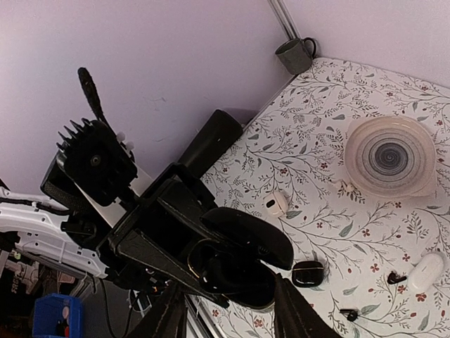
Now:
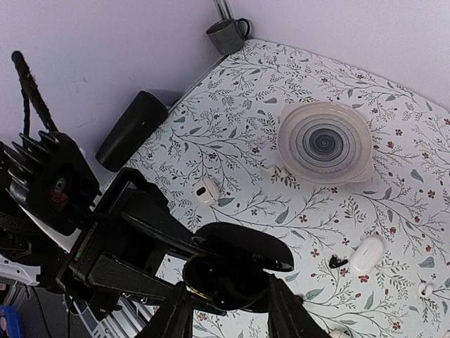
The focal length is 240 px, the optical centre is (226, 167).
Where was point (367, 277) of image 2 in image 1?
[424, 296]
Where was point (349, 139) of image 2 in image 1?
[414, 153]
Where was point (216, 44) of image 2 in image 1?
[285, 63]
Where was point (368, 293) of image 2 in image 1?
[423, 313]
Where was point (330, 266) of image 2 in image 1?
[389, 282]
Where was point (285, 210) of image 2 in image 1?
[349, 223]
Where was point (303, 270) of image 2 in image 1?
[361, 284]
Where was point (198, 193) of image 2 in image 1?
[268, 206]
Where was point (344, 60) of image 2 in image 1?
[408, 72]
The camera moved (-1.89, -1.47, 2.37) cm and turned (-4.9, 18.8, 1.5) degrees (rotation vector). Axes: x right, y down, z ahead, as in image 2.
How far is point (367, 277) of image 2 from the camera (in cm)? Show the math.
Same point in image 1: (424, 296)
Lens distortion: too large to triangulate
Estimated depth ~ 30.6 cm
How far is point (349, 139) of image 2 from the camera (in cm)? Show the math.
Same point in image 1: (414, 153)
Lens distortion: too large to triangulate
Estimated depth ~ 41.5 cm
